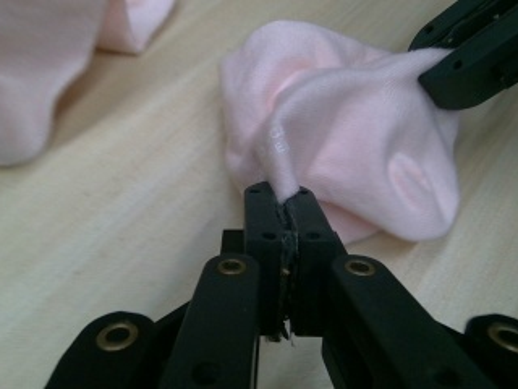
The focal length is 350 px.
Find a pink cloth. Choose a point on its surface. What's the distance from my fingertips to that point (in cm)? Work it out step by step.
Where the fingertips would meet: at (278, 214), depth ~ 11.2 cm
Pink cloth: at (340, 130), depth ~ 10.4 cm
Ahead = object depth - fingertip depth = 10.4 - 11.2 = -0.8 cm
Right of the fingertips ~ 1.8 cm
Down from the fingertips ~ -2.6 cm
Distance = sqrt(ahead**2 + right**2 + down**2) = sqrt((-0.8)**2 + 1.8**2 + (-2.6)**2) = 3.3 cm
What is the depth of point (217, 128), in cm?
14.5
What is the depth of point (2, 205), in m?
0.123
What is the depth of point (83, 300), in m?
0.111
